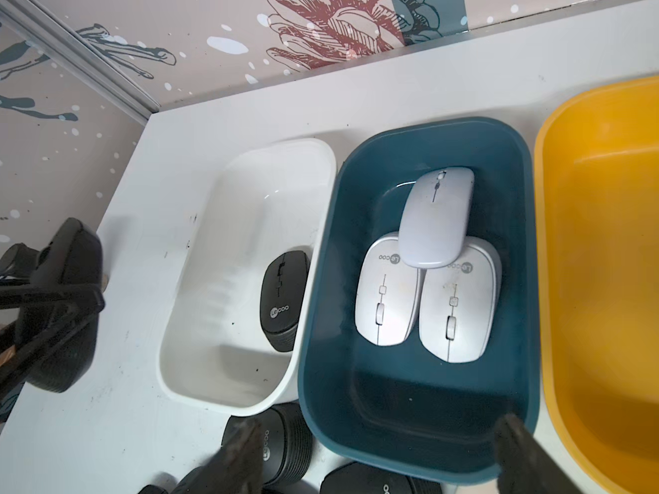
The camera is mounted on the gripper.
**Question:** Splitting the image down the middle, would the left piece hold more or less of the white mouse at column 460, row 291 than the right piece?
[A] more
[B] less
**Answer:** B

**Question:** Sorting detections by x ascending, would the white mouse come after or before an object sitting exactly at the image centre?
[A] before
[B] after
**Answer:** B

